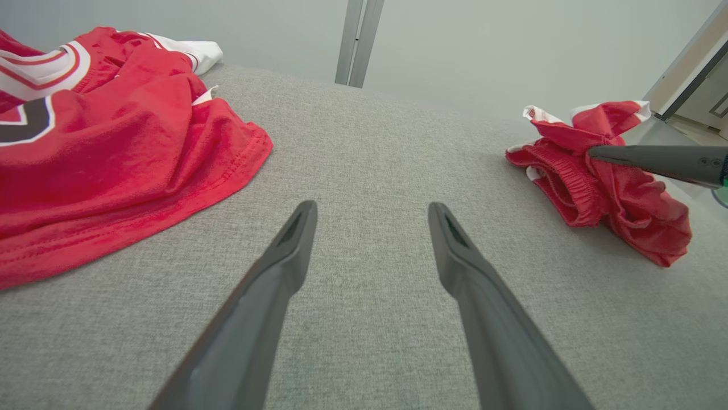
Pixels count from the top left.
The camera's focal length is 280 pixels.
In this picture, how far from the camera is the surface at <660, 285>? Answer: 23.6 centimetres
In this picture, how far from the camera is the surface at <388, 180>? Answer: 24.0 centimetres
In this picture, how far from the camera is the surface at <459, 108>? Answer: 82.1 centimetres
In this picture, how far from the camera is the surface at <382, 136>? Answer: 29.4 centimetres
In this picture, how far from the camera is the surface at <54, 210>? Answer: 13.3 centimetres
